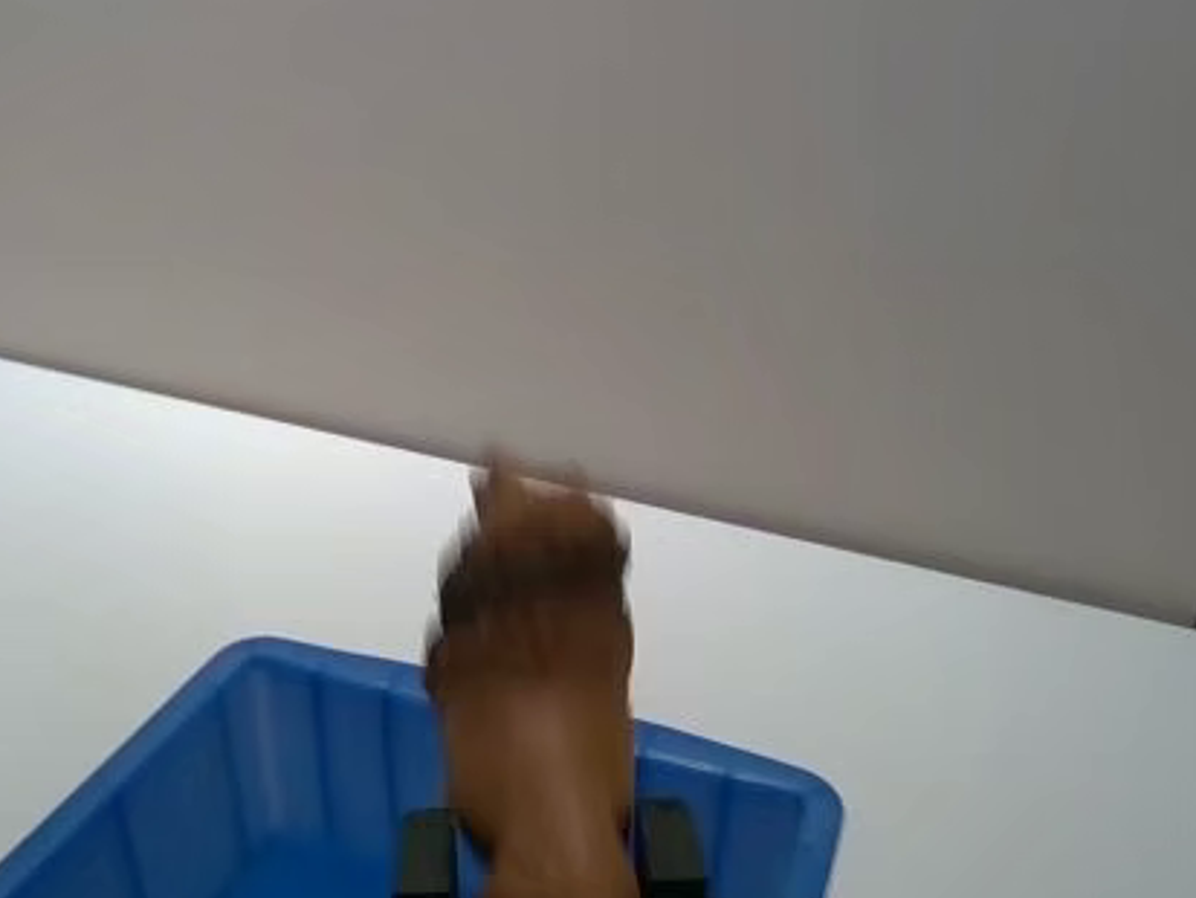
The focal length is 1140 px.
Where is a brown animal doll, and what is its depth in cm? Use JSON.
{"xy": [534, 644], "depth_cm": 16.3}
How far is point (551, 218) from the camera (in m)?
0.52
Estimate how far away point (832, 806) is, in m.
0.28
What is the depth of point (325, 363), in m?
0.61
